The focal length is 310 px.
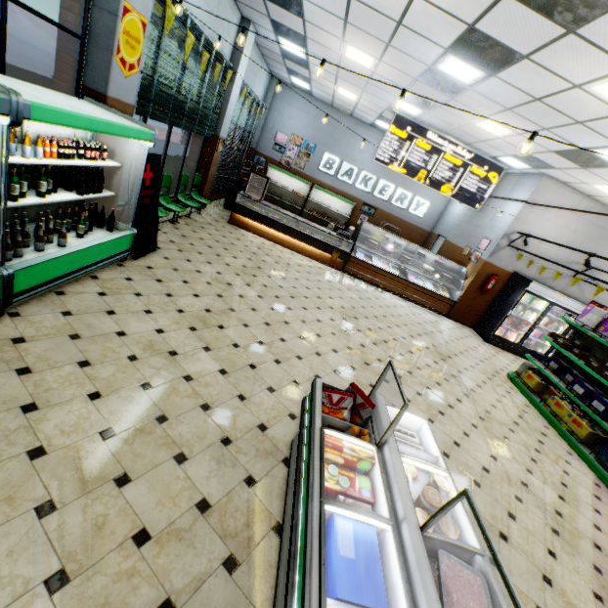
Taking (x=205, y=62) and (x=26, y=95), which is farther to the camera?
(x=205, y=62)

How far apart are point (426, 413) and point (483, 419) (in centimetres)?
139

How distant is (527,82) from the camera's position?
4.96m

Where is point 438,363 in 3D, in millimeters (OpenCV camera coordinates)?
(2970, 1308, 6859)

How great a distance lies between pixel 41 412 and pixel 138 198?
3.33m

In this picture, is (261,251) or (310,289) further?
(261,251)

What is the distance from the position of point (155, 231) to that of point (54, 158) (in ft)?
7.74

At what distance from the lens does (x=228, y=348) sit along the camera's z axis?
4251mm

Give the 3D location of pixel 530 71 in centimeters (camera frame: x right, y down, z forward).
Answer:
(339, -347, 466)

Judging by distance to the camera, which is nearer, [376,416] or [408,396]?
[376,416]

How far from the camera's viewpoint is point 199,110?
7430mm

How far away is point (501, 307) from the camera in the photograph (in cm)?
992

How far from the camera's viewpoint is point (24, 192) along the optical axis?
333cm

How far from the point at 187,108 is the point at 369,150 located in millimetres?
9090

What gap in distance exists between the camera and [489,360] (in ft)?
28.1

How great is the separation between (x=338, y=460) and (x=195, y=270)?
183 inches

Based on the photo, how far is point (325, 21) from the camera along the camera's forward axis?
6.14 m

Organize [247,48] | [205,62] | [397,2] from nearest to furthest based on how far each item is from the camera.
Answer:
[397,2], [205,62], [247,48]

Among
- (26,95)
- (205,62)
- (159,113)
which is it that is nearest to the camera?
(26,95)

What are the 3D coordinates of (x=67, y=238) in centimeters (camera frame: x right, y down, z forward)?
(-306, -85, 410)

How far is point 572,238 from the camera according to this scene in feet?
31.3

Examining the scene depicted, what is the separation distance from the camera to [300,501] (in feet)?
6.94

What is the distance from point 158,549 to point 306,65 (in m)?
11.4
